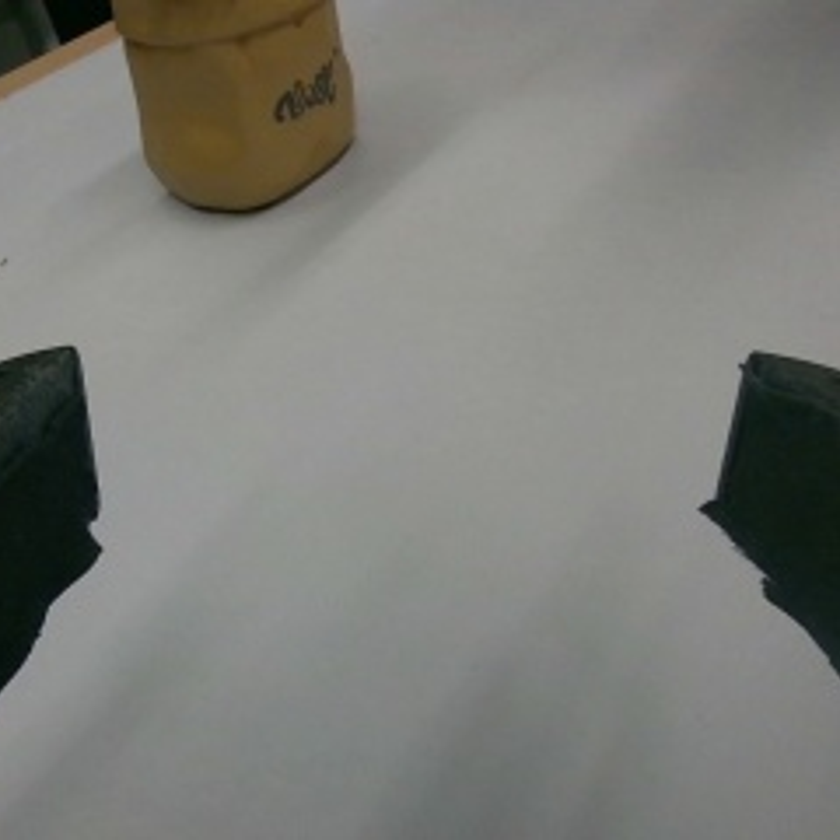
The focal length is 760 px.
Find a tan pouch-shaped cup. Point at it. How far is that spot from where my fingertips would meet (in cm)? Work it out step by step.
Where the fingertips would meet: pixel (424, 434), depth ≈ 11.2 cm
Tan pouch-shaped cup: pixel (236, 85), depth ≈ 25.0 cm
Ahead = object depth − fingertip depth = 25.0 − 11.2 = 13.8 cm
Right of the fingertips ≈ -5.0 cm
Down from the fingertips ≈ -11.2 cm
Distance = √(ahead² + right² + down²) = √(13.8² + (-5.0)² + (-11.2)²) = 18.5 cm
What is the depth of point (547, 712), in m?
0.140
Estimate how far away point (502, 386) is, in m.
0.201
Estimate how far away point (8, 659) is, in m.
0.080
